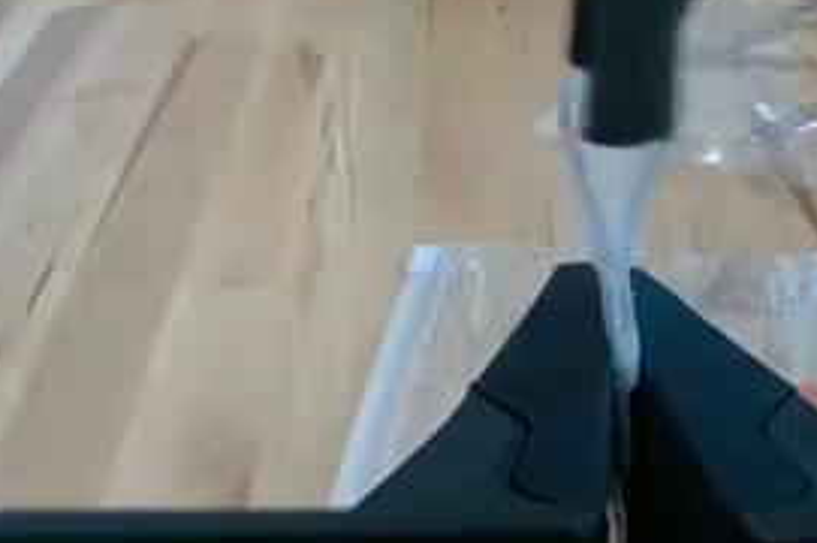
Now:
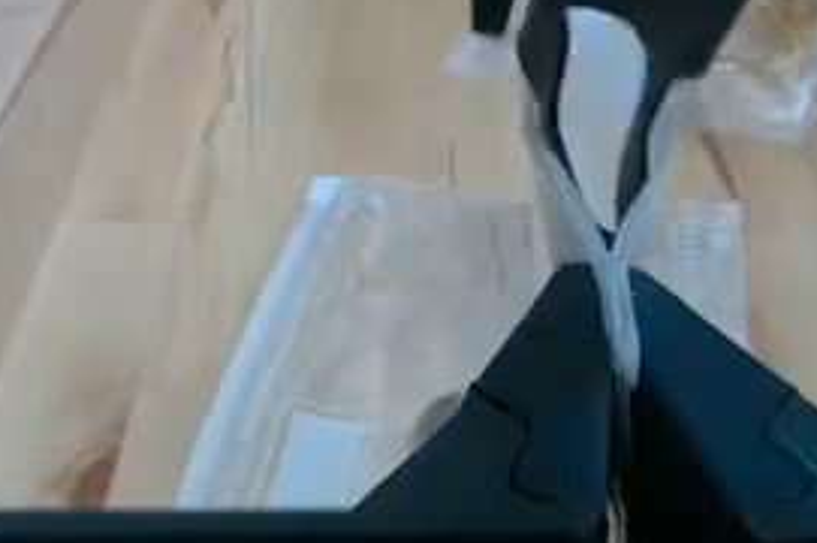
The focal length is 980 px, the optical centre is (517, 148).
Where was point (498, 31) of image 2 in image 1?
moved
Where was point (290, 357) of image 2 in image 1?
[405, 420]
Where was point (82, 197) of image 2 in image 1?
[196, 267]
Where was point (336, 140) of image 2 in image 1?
[435, 206]
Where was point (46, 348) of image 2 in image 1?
[170, 414]
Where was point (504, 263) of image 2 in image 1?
hidden
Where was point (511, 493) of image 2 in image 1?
on the gripper
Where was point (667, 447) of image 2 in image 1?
on the gripper
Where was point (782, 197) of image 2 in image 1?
out of view
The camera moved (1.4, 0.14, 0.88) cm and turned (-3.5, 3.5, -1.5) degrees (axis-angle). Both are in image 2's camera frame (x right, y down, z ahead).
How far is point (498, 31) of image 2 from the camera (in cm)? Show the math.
Same point in image 1: it moved, so can't triangulate
Estimated depth ≈ 12.0 cm
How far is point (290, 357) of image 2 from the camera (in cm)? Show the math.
Same point in image 1: (405, 420)
Lens distortion: small
Corrected for the turn = (405, 420) rotated by (3.5, -3.5, 1.5) degrees = (340, 355)
Shift in x = 340 − 290 = 50 px
Pixels from centre = 340 − 517 = -177 px
Depth = (focal length × move right − pixels from centre × move ahead) / shift = (980 × 1.4 − (-177) × 0.88) / 50 = (1372 − (-155.76)) / 50 = 1527.76 / 50 = 30.6 cm
